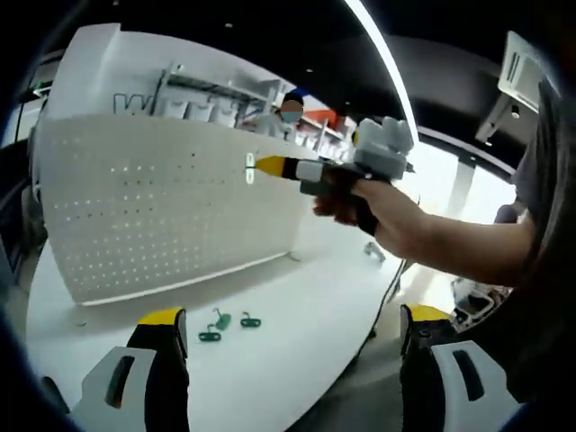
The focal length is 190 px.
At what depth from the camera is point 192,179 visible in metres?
0.33

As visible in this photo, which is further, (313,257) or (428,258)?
(313,257)

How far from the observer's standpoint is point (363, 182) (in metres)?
0.19

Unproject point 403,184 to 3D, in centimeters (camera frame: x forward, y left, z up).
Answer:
(465.6, -316.5, 98.8)

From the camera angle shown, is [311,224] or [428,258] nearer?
[428,258]

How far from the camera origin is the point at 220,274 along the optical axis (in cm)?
48.2

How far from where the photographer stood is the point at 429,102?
233.7cm

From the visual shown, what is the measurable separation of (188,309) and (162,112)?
202.9 centimetres

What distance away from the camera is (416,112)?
2.98 m

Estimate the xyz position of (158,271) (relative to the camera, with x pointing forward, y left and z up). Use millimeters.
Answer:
(337, 291, -113)

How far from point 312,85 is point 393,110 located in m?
1.97

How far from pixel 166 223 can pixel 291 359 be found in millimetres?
359

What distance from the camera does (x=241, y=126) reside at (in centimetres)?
270.7

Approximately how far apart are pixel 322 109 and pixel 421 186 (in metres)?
3.39

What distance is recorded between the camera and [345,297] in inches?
20.39

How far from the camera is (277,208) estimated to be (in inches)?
21.77

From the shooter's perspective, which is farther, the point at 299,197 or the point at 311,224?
the point at 311,224
